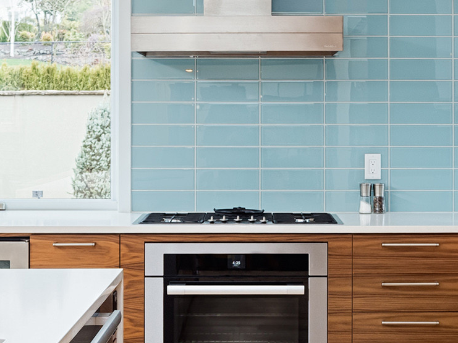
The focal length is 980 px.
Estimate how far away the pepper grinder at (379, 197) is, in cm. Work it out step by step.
Edges: (378, 181), (378, 213)
Physical size ≈ 14.4 cm
Apparent size = 213 − 181 = 32 px
Distance = focal length × physical size / apparent size = 980 × 14.4 / 32 = 441.0 cm
